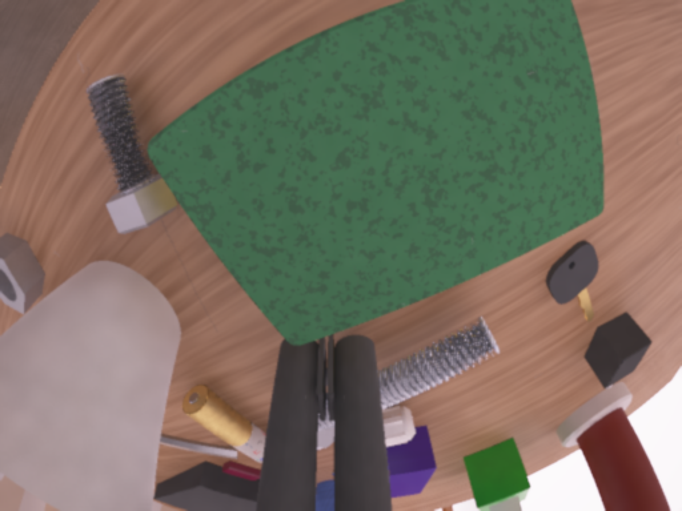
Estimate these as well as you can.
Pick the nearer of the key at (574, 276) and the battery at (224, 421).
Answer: key
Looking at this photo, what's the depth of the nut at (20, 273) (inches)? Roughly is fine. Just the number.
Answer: 3
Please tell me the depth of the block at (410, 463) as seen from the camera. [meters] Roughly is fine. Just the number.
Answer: 0.14
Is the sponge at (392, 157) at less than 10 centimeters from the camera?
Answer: Yes
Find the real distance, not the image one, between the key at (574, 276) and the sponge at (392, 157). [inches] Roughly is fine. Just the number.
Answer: 4
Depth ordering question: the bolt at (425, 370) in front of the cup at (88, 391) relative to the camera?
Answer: No
